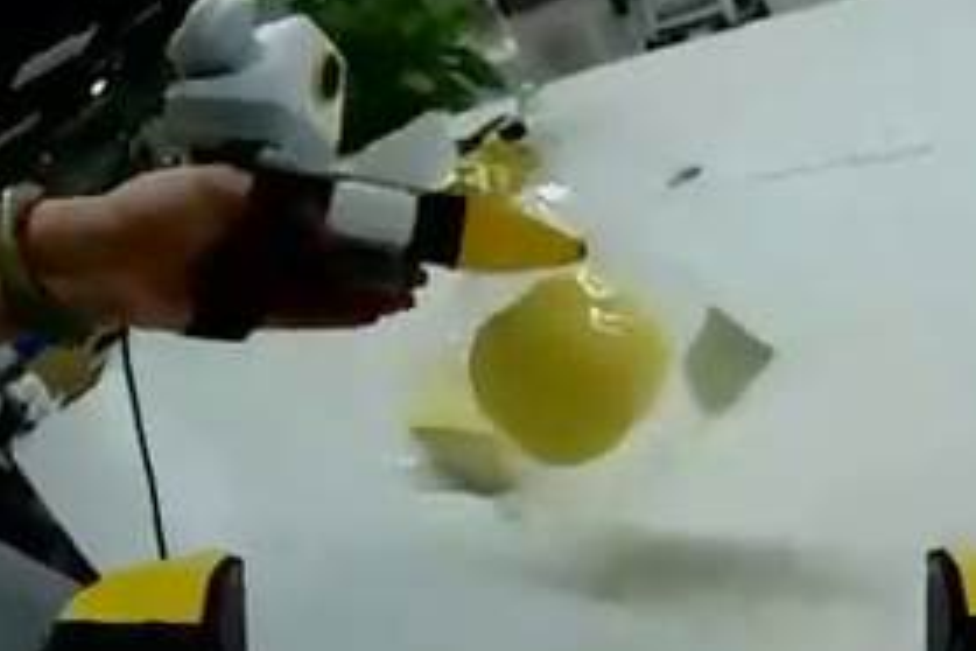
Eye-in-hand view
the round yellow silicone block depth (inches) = 11
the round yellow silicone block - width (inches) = 3
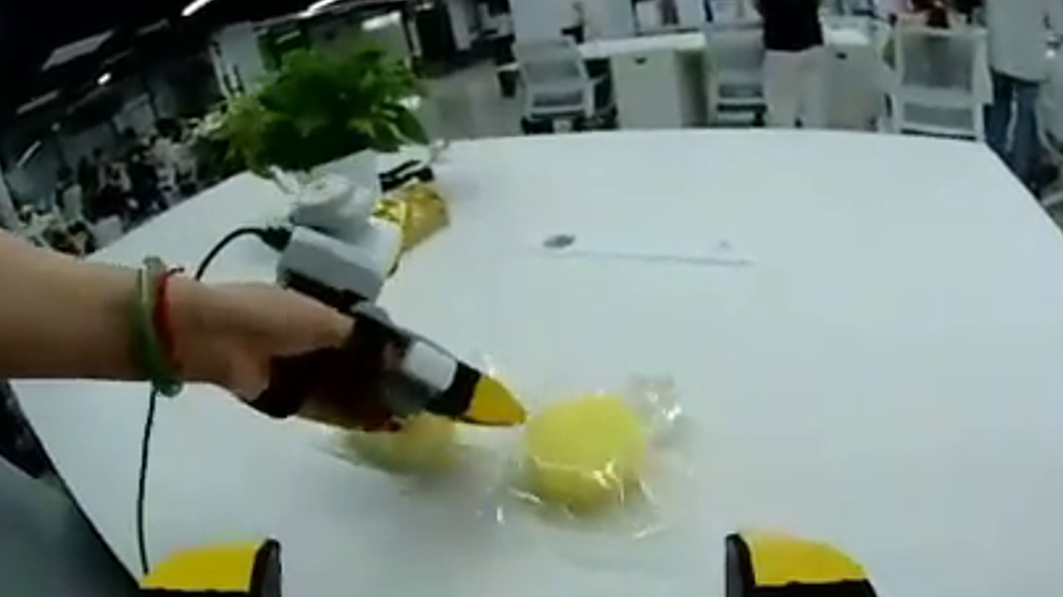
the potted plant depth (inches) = 34
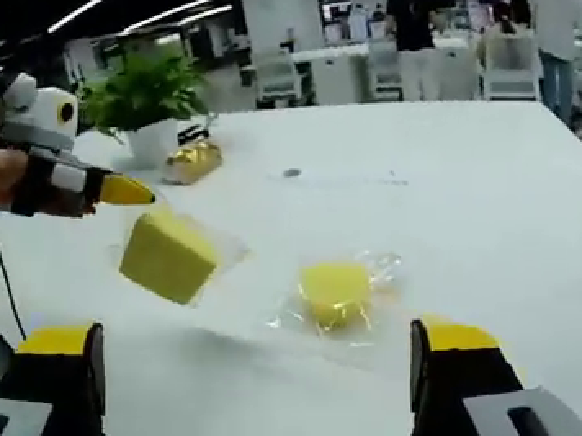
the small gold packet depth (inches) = 33
